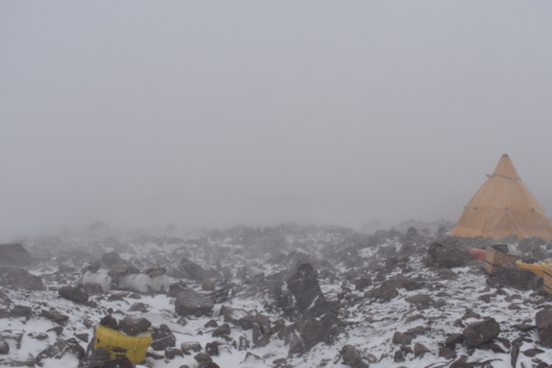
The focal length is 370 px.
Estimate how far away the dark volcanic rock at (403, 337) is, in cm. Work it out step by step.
Endpoints: (392, 337), (412, 339)
True size ≈ 28.4 cm
Size in pixels = sqrt((412 - 392)^2 + (339 - 337)^2) = 20 px
Distance from the camera = focal length * true size / size in pixels = 370 * 28.4 / 20 = 525.4 cm
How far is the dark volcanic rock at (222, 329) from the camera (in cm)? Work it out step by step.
Endpoints: (212, 336), (230, 327)
True size ≈ 36.3 cm
Size in pixels = sqrt((230 - 212)^2 + (336 - 327)^2) = 20 px
Distance from the camera = focal length * true size / size in pixels = 370 * 36.3 / 20 = 671.5 cm
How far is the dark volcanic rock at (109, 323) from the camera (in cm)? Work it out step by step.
Endpoints: (99, 321), (119, 327)
True size ≈ 28.0 cm
Size in pixels = sqrt((119 - 99)^2 + (327 - 321)^2) = 21 px
Distance from the camera = focal length * true size / size in pixels = 370 * 28.0 / 21 = 493.3 cm
